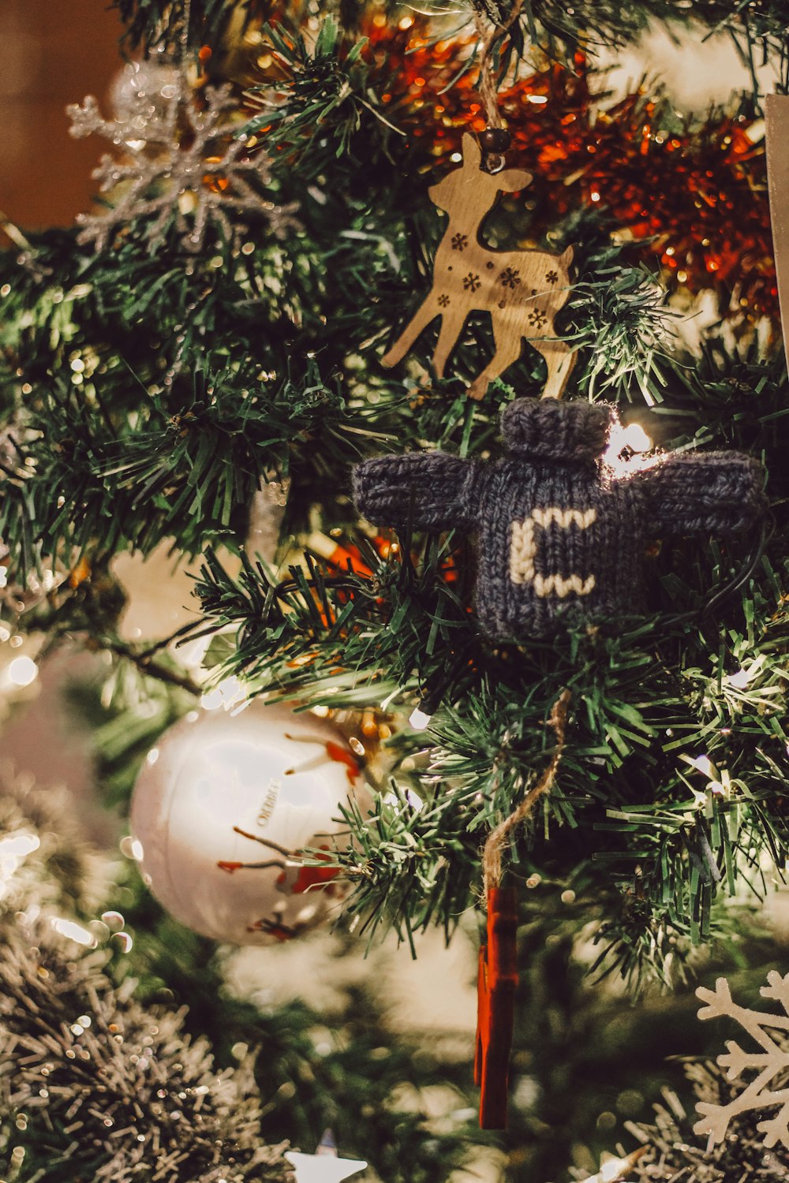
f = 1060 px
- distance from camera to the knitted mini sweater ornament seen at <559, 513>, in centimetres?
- Around 29.2 cm
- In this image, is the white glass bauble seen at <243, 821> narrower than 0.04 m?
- No
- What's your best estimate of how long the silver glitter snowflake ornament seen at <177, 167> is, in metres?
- Around 0.085 m
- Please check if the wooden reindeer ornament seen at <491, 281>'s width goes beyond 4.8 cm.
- Yes
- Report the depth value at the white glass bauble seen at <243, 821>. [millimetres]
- Around 354 mm
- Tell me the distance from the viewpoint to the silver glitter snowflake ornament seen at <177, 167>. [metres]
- Around 0.364 m
